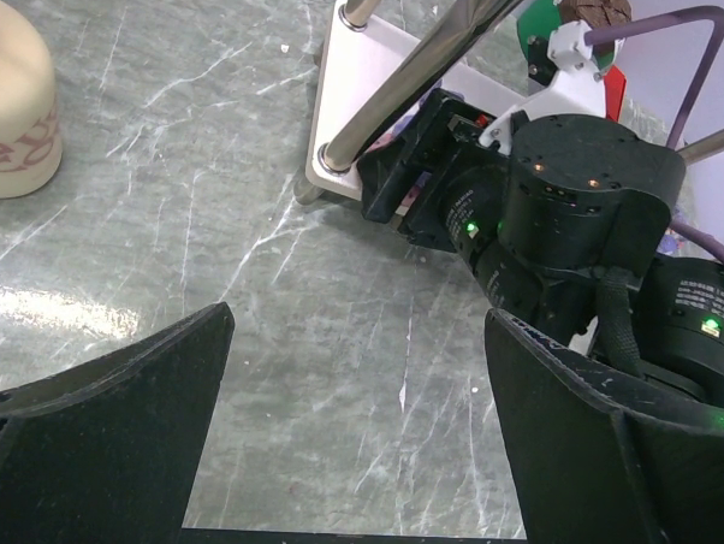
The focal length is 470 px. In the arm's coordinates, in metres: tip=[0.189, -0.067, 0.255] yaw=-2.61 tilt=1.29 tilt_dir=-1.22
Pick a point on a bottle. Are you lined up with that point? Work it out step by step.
Bottle: at (24, 119)
Where the gripper would land if lowered straight down: (190, 381)
Gap right in the picture ≈ -0.125 m
Gap up in the picture ≈ 0.121 m
Picture right, in the arm's axes = (cos(yaw), sin(yaw)) = (cos(-2.61), sin(-2.61)) = (-0.862, -0.507)
Picture up, in the arm's axes = (-sin(yaw), cos(yaw)) = (0.507, -0.862)
Move = gap right × picture right + gap up × picture up = -0.125 × (-0.862, -0.507) + 0.121 × (0.507, -0.862) = (0.169, -0.041) m
New position = tip + move = (0.189, -0.067) + (0.169, -0.041) = (0.358, -0.108) m
Length of the move = √(0.169² + (-0.041)²) = 0.174 m
Lined up (within 0.02 m)? 0.174 ≥ 0.02, so no
